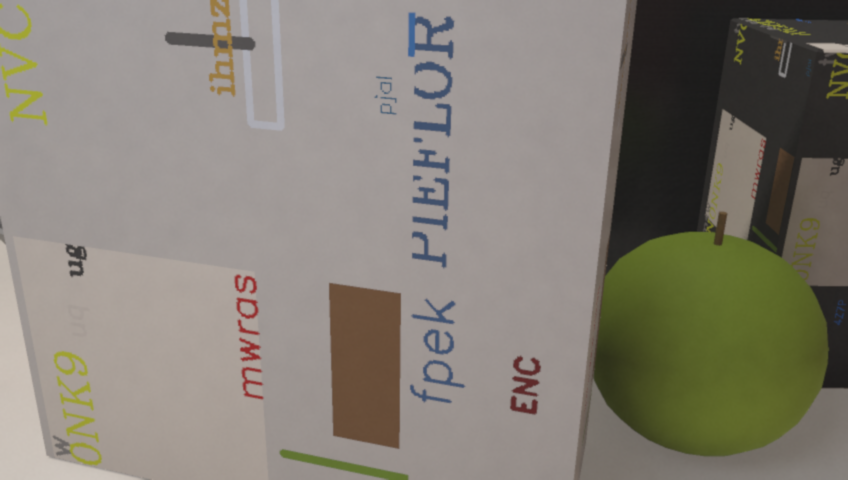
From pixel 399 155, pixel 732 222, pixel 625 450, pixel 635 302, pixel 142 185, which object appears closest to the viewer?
pixel 399 155

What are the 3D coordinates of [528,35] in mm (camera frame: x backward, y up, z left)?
(-164, 41, -21)

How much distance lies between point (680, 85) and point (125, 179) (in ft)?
0.749

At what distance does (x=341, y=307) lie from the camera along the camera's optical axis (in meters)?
0.200

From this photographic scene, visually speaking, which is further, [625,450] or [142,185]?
[625,450]

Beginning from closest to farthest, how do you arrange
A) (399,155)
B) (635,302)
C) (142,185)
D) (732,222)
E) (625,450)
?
(399,155)
(142,185)
(635,302)
(625,450)
(732,222)

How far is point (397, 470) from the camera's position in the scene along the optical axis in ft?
0.703

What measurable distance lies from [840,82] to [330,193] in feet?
0.554

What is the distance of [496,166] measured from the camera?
0.176 metres

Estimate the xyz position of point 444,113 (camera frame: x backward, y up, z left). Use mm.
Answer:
(-175, 27, -4)

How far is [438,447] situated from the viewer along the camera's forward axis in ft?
0.682

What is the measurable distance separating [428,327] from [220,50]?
81mm

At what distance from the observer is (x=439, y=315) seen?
7.62 inches

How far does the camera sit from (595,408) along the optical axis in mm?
282

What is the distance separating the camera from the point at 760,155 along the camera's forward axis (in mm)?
289

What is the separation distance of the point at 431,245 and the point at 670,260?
90 millimetres

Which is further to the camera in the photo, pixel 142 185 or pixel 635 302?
pixel 635 302

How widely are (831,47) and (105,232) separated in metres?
0.223

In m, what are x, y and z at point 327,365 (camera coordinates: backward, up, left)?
(-0.208, -0.032, 0.025)

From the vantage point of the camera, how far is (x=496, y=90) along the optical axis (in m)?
0.170

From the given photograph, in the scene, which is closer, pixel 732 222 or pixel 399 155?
pixel 399 155

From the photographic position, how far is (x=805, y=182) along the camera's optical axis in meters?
0.265

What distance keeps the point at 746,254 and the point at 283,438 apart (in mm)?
145
